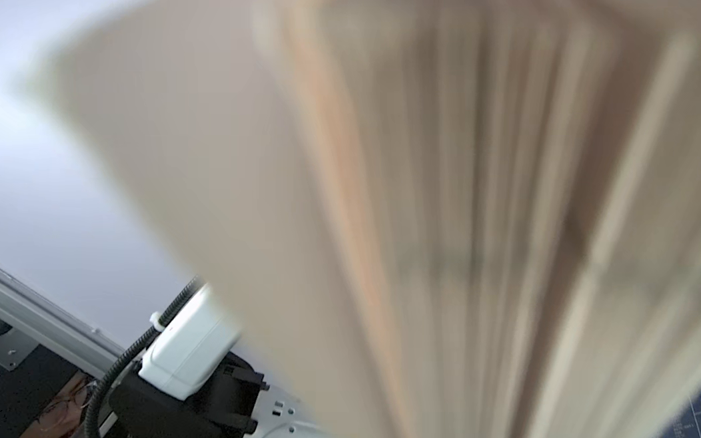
Okay, point 110,1 versus point 184,336: which one's closer to the camera?
point 184,336
Is point 56,277 more than 56 cm from where the picture was taken?
yes
What is the distance between the camera and point 237,407 in centimetres? Digits only.
50.0
How much distance separates the camera from point 226,401 in centimetres? Digits only.
49.4
What's the distance to point 203,373 from the camera position in centimetres? Digits only.
47.0
